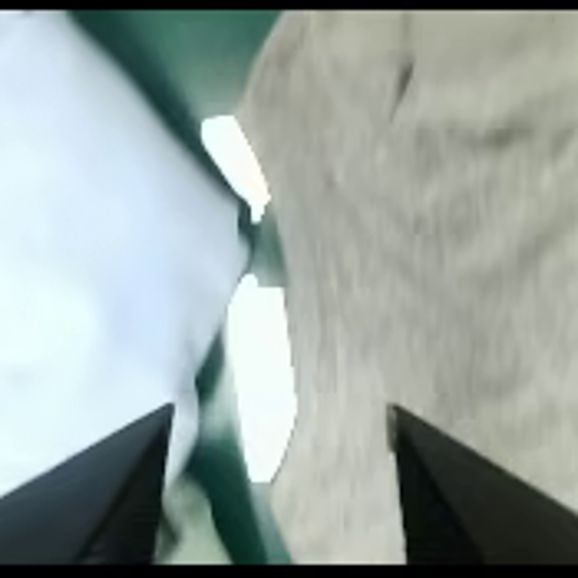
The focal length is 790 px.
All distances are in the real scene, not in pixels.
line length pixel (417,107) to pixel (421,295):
71 millimetres
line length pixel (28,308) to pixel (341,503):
146 millimetres
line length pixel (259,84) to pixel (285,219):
52 millimetres
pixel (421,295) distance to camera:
308 millimetres
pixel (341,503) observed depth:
324 millimetres
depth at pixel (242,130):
304 millimetres
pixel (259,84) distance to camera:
300 millimetres
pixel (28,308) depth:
288 millimetres
